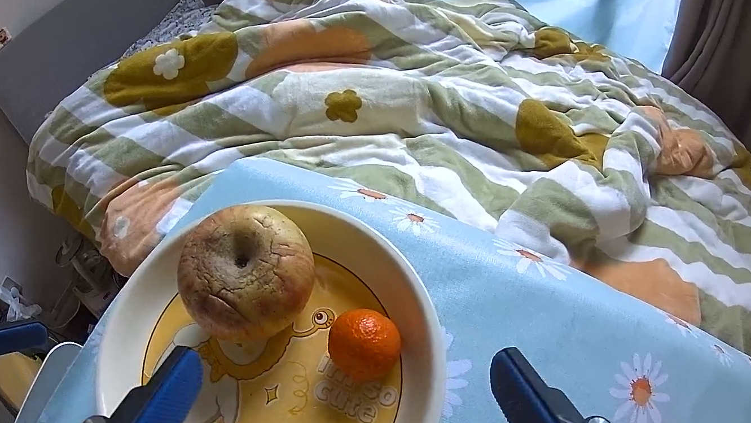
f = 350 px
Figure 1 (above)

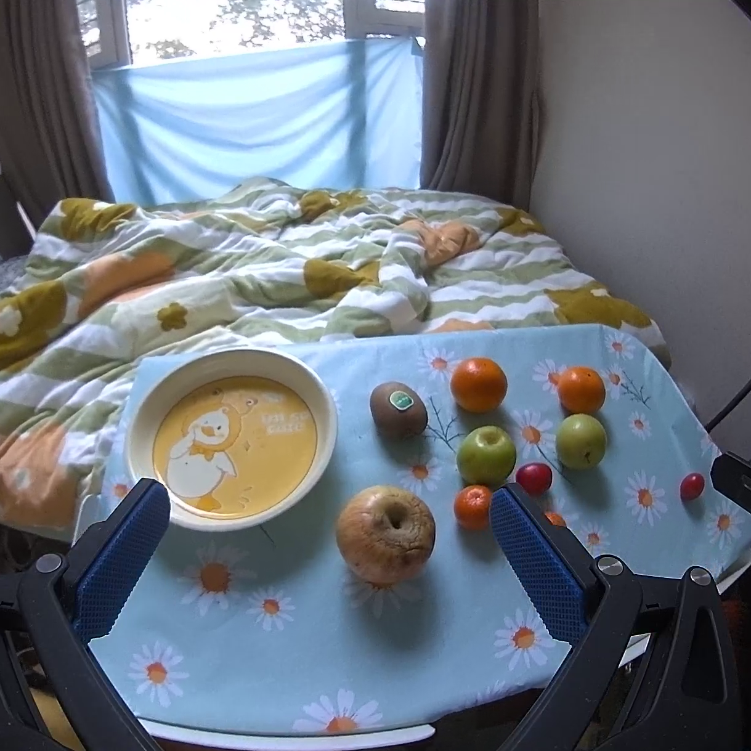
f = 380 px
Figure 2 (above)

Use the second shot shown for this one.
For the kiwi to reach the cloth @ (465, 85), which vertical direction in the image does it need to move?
up
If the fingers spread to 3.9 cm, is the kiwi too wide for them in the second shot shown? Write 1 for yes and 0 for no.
1
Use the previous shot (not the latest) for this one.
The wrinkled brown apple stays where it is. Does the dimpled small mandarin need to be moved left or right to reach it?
left
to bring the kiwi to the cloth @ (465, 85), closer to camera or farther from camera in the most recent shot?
farther
